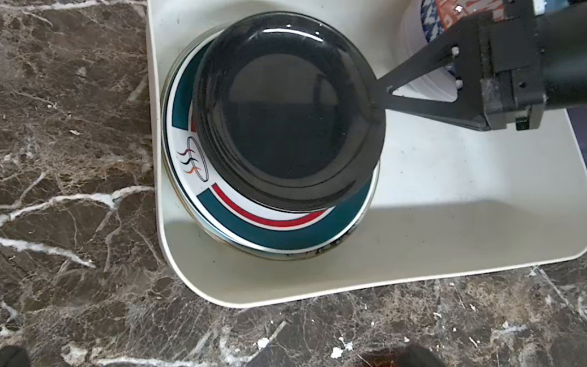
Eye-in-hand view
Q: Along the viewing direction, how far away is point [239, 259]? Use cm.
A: about 30.9 centimeters
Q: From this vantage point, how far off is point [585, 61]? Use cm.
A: about 24.7 centimeters
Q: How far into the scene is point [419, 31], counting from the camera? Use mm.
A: about 355 millimeters
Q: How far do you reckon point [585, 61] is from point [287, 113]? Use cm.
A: about 17.3 centimeters
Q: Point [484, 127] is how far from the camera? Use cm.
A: about 27.4 centimeters
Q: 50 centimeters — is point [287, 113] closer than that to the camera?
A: yes
